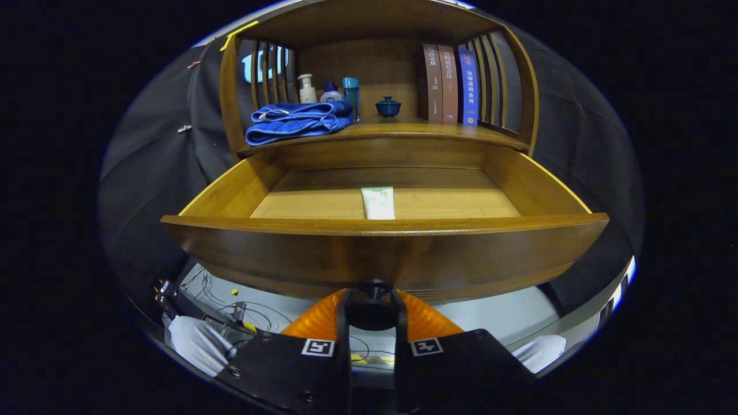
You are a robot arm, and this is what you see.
[request] For the log: distance between the dark blue lidded cup at (388, 106) and the folded blue towel at (297, 121)? [cm] Reply in plain English.
[reply] The distance separating the dark blue lidded cup at (388, 106) and the folded blue towel at (297, 121) is roughly 26.0 cm.
[request] What depth would a depth sensor at the camera report for the countertop at (398, 132)? [cm] Reply in plain English.
[reply] The camera is separated from the countertop at (398, 132) by 25.8 cm.
[request] How distant is the wooden drawer at (381, 253) from the countertop at (398, 132)? [cm] Reply in plain English.
[reply] distance from the countertop at (398, 132) to the wooden drawer at (381, 253) is roughly 22.5 cm
[request] Where along the depth axis is the dark blue lidded cup at (388, 106), counting from the camera? [cm] Reply in plain English.
[reply] The dark blue lidded cup at (388, 106) appears at a camera distance of 41.0 cm.
[request] Which object lies further away from the lens, the surface at (500, 122) or the wooden drawer at (381, 253)? Reply in plain English.
[reply] Between the surface at (500, 122) and the wooden drawer at (381, 253), the object deeper in the scene is the surface at (500, 122).
[request] Is the folded blue towel at (297, 121) or the surface at (304, 270) the nearer one? Reply in plain English.
[reply] From the camera's viewpoint, the closer of the folded blue towel at (297, 121) and the surface at (304, 270) is the surface at (304, 270).
[request] How far from the surface at (498, 129) is the surface at (225, 207)? [cm] Reply in plain English.
[reply] The Euclidean distance from the surface at (225, 207) to the surface at (498, 129) measures 56.3 cm.
[request] Is it the case that the surface at (298, 128) lies farther from the camera than the surface at (259, 257)? (Y/N)
[reply] Y
